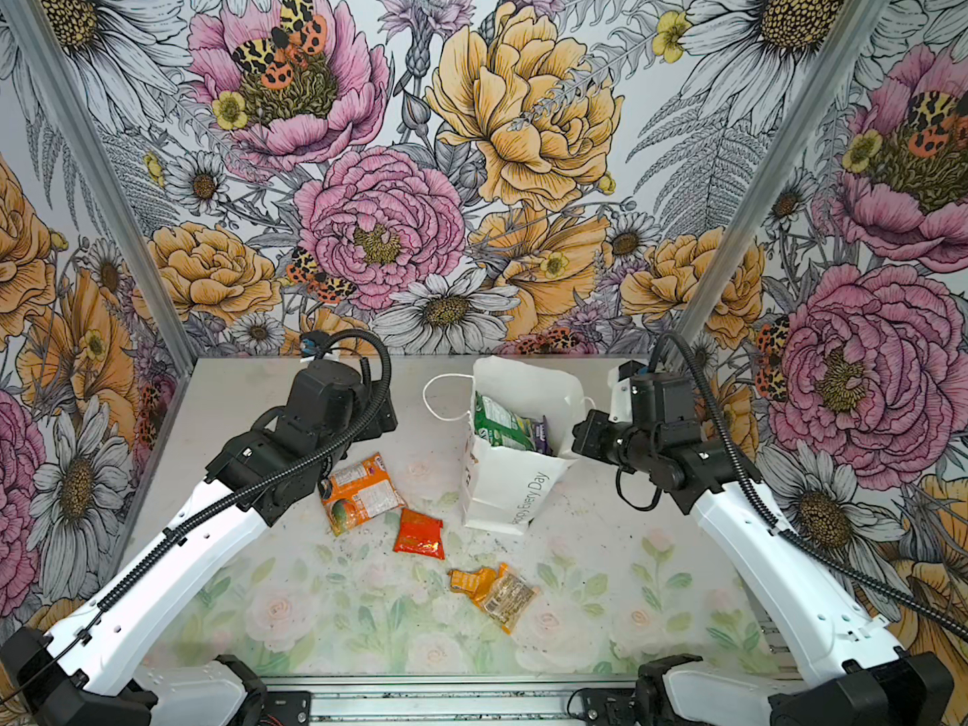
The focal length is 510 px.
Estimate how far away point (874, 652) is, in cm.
40.7
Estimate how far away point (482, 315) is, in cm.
117.7
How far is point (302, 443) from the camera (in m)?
0.51
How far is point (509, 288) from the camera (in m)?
1.12
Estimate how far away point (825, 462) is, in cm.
83.1
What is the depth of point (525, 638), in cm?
83.2
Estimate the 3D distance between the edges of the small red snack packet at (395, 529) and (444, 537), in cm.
9.2
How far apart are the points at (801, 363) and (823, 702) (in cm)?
66.4
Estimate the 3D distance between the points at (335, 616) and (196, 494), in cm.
47.3
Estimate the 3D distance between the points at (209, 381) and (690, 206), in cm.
108.7
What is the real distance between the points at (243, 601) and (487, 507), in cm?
44.4
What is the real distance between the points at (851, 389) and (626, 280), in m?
0.46
